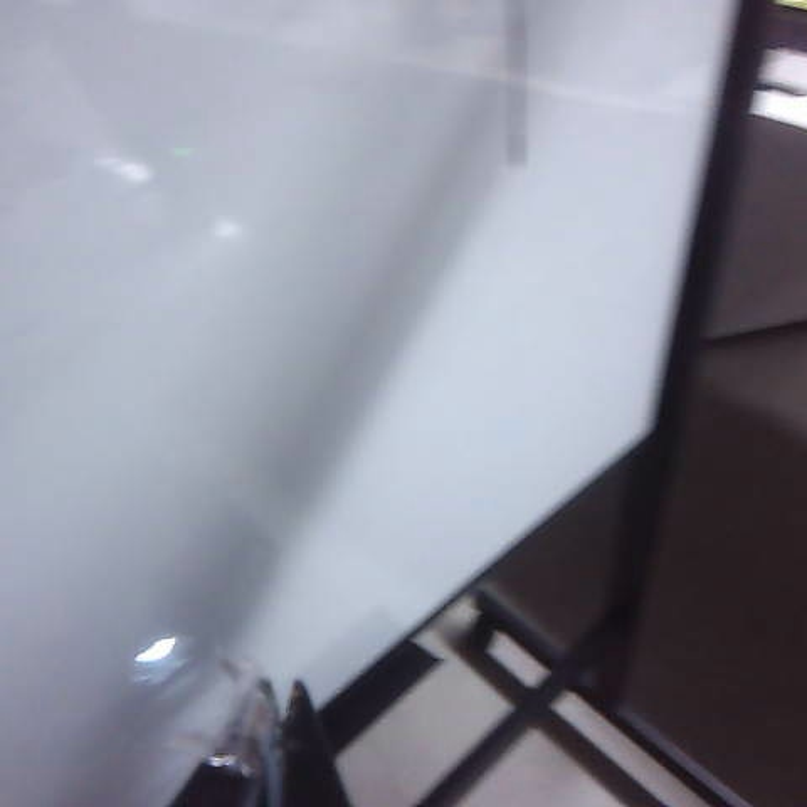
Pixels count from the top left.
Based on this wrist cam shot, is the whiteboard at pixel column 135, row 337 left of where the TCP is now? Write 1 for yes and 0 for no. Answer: 1
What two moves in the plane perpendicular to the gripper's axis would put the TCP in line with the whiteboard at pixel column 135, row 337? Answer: left by 3.2 in, down by 1.9 in
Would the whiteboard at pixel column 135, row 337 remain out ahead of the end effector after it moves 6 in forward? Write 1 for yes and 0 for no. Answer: 1
